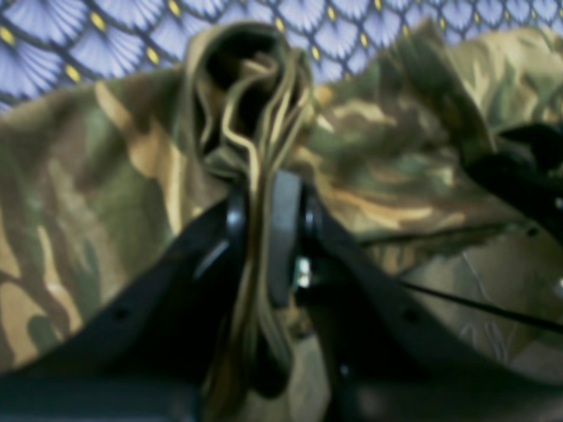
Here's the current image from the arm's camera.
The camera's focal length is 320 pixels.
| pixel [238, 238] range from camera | 9.2 cm |
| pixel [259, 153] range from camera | 10.6 cm |
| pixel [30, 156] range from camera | 12.9 cm |
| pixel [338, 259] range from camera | 8.1 cm |
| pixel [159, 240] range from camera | 14.8 cm |
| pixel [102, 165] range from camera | 14.0 cm |
